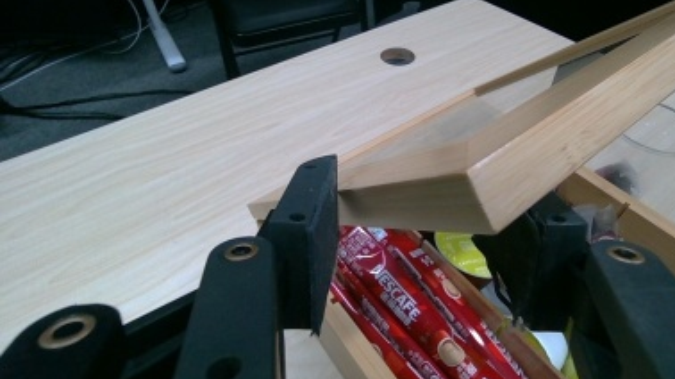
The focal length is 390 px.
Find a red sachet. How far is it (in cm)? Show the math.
Pixel: (374, 265)
Opposite edges: (405, 326), (431, 302)
Apparent span = √((431 − 405)² + (326 − 302)²) = 35 px
Actual span ≈ 2.0 cm
Distance from the camera = focal length × actual span ÷ apparent span = 390 × 2.0 ÷ 35 = 22.3 cm
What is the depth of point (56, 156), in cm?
40.2
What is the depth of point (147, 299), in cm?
29.9
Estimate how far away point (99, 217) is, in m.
0.351
